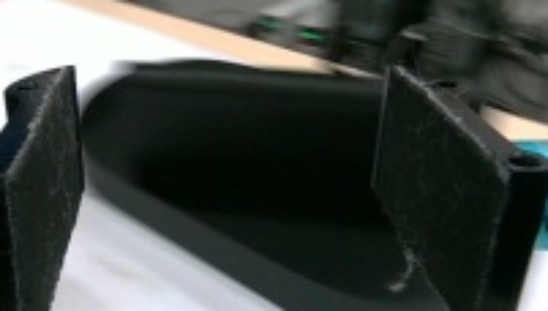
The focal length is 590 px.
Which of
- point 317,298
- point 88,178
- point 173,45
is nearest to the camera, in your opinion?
point 317,298

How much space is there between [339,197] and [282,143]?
0.156 ft

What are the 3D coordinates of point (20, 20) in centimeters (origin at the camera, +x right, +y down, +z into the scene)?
(-27.3, -14.6, 60.5)

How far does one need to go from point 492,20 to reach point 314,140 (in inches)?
62.50

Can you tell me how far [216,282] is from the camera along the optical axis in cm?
31.2

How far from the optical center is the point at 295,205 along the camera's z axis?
34.5cm

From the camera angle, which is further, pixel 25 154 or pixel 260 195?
pixel 260 195

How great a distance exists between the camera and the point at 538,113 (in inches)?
66.33

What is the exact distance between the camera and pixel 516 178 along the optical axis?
81mm

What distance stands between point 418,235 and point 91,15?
0.581m

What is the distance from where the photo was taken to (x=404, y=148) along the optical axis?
0.107 metres

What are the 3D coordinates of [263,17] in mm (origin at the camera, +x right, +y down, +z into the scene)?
(-40, -447, 1933)

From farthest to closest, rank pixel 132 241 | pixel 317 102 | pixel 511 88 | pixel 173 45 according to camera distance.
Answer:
pixel 511 88, pixel 173 45, pixel 132 241, pixel 317 102

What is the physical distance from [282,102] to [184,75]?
52mm

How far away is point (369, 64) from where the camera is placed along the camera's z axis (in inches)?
68.32

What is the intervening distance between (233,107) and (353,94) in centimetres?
6.0

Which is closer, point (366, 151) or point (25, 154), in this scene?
point (25, 154)

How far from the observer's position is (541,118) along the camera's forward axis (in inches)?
65.60

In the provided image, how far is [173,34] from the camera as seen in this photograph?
1.921 feet

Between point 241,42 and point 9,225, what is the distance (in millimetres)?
526

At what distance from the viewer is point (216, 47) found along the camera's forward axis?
0.563 meters

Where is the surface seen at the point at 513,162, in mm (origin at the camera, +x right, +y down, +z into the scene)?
(31, 1, 85)

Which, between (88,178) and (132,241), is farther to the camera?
(88,178)
